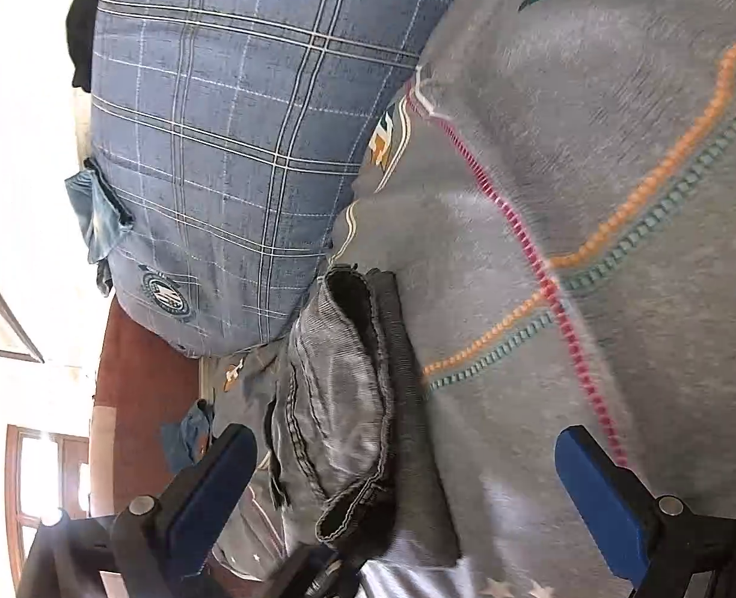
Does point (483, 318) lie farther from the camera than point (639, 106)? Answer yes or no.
Yes.
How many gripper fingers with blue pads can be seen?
Two fingers
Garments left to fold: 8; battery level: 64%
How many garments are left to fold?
There are 8 garments left to fold.
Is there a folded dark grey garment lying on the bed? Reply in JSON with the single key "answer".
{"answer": "yes"}
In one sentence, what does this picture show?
A gripper with two blue-padded fingers is held over a bed with a grey patterned cover, a folded dark grey garment and a blue plaid pillow.
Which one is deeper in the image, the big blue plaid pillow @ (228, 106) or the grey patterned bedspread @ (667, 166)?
The big blue plaid pillow is the more distant one.
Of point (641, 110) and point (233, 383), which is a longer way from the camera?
Point (233, 383) is further.
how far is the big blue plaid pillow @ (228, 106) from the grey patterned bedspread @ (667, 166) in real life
About 37.1cm.
